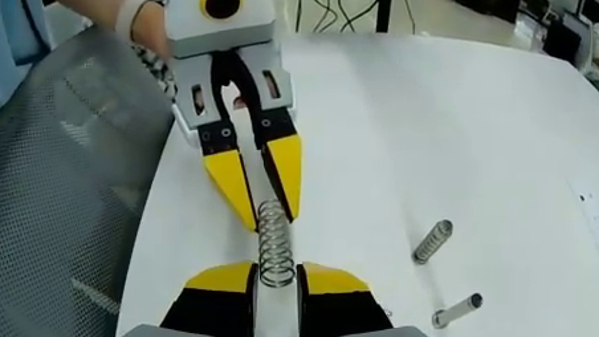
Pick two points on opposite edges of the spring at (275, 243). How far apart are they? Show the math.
True size ~ 1.6 cm
Edge pixels: (259, 244), (291, 243)
Size in pixels = sqrt((291 - 259)**2 + (244 - 243)**2) = 32 px
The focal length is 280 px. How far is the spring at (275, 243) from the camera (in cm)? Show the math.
Depth = focal length * true size / size in pixels = 280 * 1.6 / 32 = 14.0 cm
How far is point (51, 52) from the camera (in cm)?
23.1
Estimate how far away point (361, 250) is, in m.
0.225
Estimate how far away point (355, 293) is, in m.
0.080
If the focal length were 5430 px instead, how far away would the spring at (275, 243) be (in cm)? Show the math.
Depth = focal length * true size / size in pixels = 5430 * 1.6 / 32 = 271.5 cm
